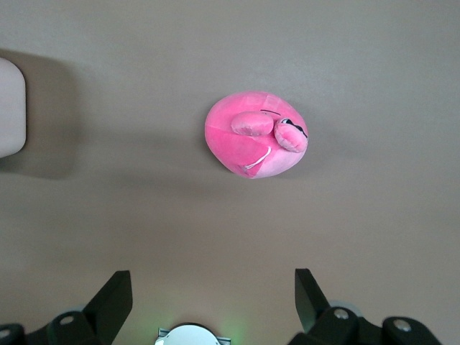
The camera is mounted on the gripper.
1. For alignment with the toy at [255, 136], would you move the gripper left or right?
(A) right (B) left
(A) right
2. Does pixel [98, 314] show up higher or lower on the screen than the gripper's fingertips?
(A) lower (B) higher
(A) lower
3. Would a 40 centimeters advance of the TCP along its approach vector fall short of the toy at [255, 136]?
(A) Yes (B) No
(B) No
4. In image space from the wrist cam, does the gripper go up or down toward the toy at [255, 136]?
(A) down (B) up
(B) up
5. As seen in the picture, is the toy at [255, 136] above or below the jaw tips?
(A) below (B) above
(B) above
